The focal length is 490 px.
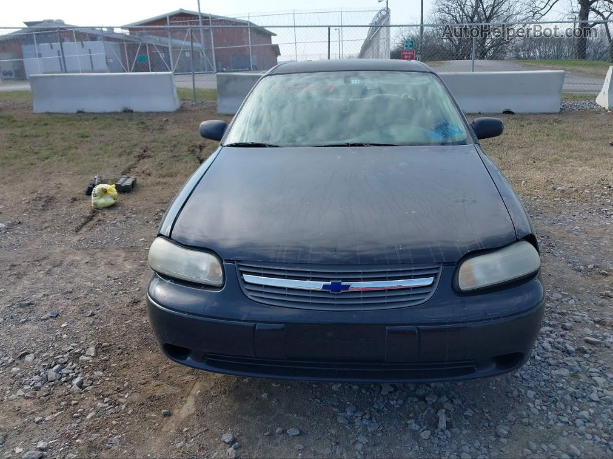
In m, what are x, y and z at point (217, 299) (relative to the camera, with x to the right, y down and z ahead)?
(-0.37, 0.29, 2.03)

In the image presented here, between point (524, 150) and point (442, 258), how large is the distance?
245 inches

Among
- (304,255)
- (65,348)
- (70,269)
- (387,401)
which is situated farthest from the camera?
(70,269)

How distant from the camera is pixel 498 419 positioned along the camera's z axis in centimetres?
222

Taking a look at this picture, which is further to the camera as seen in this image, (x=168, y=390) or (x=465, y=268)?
(x=168, y=390)

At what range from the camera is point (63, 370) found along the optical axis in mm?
2644

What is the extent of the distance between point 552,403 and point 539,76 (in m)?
9.64

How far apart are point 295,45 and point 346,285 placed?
14572mm

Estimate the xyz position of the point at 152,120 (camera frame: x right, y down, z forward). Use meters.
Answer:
(-3.19, -2.25, 10.09)

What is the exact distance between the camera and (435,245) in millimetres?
2024

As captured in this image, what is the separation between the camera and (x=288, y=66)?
397 centimetres

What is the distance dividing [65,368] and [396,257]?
6.32 feet

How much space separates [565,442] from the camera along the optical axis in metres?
2.07

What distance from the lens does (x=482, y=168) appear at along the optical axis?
2.66m

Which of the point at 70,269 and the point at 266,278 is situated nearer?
the point at 266,278

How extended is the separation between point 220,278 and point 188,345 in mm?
331

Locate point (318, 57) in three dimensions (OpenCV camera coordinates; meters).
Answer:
(0.40, -5.59, 15.82)

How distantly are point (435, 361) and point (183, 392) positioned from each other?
128 centimetres

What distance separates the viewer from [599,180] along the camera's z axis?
5856 millimetres

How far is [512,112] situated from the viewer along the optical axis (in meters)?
10.4

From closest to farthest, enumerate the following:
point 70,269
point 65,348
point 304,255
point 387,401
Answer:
point 304,255, point 387,401, point 65,348, point 70,269

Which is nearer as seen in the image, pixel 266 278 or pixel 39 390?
pixel 266 278

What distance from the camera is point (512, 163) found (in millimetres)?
6740
